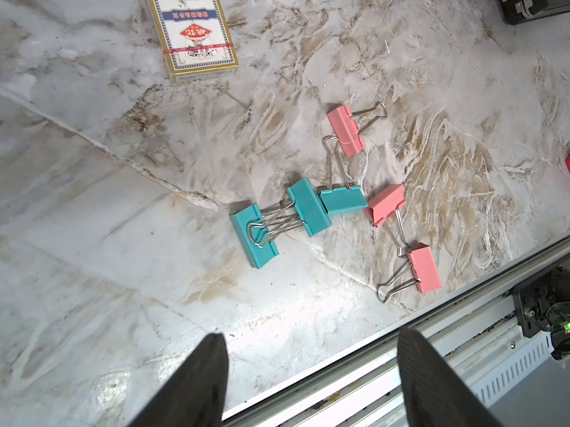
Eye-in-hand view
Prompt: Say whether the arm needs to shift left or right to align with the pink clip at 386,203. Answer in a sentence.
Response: To grasp the pink clip at 386,203, the jaws have to slide right.

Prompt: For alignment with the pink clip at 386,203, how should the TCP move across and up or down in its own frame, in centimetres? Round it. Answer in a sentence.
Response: In the gripper frame, pointing the fingers straight at the pink clip at 386,203 calls for a shift of 8 centimeters to the right and 8 centimeters down.

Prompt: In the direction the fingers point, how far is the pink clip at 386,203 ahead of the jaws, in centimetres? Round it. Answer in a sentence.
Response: For the fingertips to be even with the pink clip at 386,203, the arm must advance 22 centimeters.

